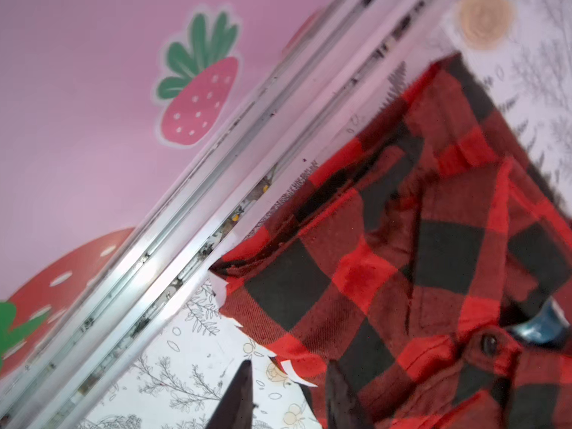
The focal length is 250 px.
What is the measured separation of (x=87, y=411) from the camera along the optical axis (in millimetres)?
193

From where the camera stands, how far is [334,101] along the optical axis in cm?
18.0

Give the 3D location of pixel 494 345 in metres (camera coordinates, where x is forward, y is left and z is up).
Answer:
(0.141, -0.123, -0.072)

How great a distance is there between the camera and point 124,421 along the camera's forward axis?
0.192 meters

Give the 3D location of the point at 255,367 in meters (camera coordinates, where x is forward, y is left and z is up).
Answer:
(0.190, 0.023, -0.111)

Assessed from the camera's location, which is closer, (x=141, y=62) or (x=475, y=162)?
(x=141, y=62)

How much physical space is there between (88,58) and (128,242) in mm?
136

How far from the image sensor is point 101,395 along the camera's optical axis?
0.193m

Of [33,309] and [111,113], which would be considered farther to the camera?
[33,309]

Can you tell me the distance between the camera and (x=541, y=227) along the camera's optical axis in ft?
0.462

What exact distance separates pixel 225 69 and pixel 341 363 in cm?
18.5

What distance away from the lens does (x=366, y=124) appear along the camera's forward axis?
178mm

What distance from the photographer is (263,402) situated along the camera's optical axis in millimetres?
191

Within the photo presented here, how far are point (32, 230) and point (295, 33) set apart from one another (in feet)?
0.625

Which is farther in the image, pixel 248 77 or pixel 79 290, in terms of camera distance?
pixel 79 290

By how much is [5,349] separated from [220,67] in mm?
243

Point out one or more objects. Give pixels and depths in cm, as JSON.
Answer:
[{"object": "shirt", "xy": [427, 266], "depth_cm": 14.1}, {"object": "metal frame rail", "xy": [174, 243], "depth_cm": 18.9}]

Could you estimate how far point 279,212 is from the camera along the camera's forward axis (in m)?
0.176
